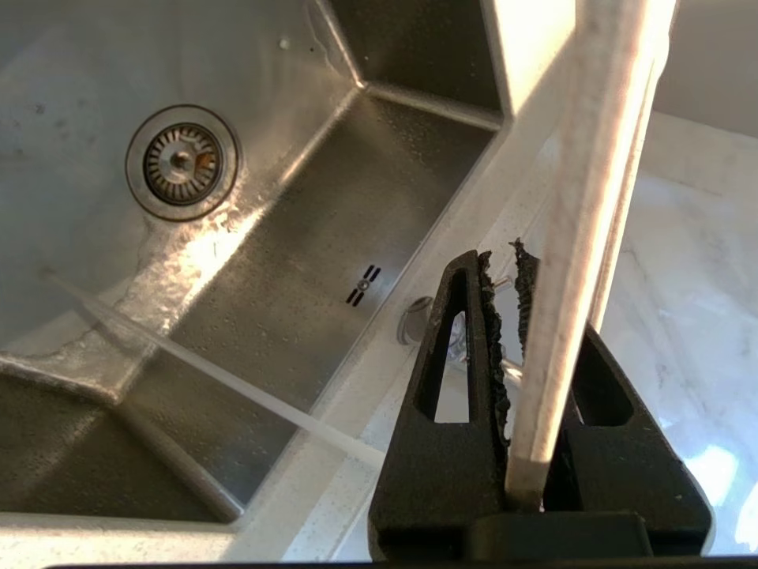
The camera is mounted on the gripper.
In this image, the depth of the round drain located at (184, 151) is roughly 49.6 centimeters.
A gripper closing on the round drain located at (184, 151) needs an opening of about 11.5 centimeters.
